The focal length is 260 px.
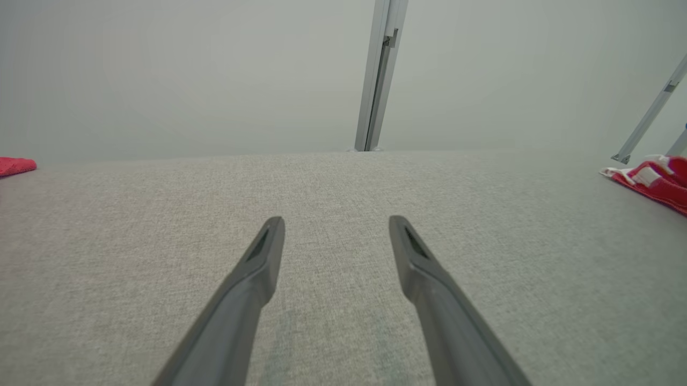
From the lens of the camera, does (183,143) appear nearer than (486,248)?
No

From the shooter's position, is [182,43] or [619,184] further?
[182,43]

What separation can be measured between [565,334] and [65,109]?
0.729 m

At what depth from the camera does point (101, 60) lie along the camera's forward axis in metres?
0.429

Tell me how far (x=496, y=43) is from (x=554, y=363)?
702 millimetres

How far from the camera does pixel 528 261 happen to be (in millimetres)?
190

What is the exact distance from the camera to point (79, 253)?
0.522ft

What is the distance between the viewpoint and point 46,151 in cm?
47.3

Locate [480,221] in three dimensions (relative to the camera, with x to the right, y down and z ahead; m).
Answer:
(0.117, 0.027, 0.226)

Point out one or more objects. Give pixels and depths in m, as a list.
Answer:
- grey metal post (378, 74): 0.591 m

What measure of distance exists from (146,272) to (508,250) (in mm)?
243

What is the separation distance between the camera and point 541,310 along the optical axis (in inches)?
6.11

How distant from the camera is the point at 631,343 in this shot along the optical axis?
5.59 inches

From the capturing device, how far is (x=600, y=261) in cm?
19.8

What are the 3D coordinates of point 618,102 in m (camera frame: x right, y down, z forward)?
(0.895, -0.285, 0.817)

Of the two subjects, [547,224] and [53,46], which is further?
[53,46]

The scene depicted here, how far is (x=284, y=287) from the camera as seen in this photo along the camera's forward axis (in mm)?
152

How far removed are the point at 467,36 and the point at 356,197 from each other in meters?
0.568
